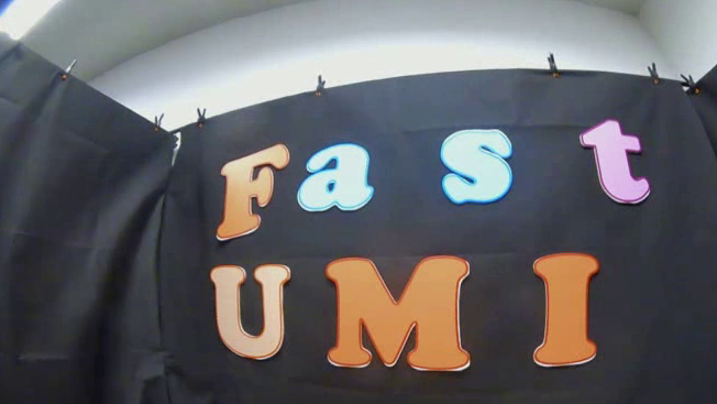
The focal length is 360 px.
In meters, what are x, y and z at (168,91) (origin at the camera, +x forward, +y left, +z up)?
(1.792, 1.107, 0.774)

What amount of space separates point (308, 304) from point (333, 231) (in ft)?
0.764

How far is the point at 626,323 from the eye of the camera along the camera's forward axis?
600 mm

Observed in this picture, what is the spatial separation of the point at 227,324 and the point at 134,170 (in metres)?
0.852

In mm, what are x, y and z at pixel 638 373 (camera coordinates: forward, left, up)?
(540, -626, -419)

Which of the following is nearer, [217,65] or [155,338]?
[155,338]

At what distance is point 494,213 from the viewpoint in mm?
816

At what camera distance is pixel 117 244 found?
1115mm

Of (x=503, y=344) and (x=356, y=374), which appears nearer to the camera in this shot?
(x=503, y=344)

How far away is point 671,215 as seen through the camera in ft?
2.095

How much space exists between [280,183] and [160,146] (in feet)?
2.617

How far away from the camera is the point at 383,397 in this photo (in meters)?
0.753

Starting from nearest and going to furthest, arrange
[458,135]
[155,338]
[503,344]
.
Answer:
1. [503,344]
2. [458,135]
3. [155,338]

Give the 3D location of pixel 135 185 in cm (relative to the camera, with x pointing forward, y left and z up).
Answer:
(128.3, 91.7, 12.7)

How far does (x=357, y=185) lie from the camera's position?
99.3 cm

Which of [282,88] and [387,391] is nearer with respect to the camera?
[387,391]

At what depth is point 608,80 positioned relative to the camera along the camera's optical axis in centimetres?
82.5

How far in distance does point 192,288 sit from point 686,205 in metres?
1.518

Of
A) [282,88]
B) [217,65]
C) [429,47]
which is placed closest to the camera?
[429,47]

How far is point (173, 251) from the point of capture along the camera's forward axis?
4.020 feet

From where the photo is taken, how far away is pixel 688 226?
608 mm

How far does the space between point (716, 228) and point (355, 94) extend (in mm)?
1147

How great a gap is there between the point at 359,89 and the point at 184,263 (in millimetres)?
902
